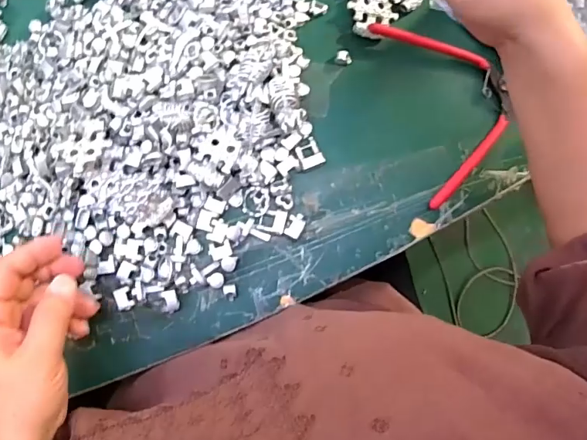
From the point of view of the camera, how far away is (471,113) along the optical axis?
0.35 meters

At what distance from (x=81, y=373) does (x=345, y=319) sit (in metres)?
0.20

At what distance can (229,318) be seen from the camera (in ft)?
1.06

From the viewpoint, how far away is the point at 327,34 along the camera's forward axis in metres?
0.35

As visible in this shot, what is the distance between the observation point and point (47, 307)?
0.769 feet

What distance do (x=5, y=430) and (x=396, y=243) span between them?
287 millimetres

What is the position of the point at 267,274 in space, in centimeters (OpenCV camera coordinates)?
(-1.8, 3.8, 33.0)

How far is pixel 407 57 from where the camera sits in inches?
14.07

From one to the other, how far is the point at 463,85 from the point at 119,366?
34.2 centimetres

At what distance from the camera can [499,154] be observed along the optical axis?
0.35 m

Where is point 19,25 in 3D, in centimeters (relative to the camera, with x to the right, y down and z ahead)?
(-23.5, -16.6, 33.3)

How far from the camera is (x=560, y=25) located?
0.597 feet

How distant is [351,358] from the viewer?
211 mm

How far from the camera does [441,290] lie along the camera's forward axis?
1061 mm

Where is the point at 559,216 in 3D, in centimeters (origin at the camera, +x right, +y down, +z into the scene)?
(17.1, 0.0, 27.0)
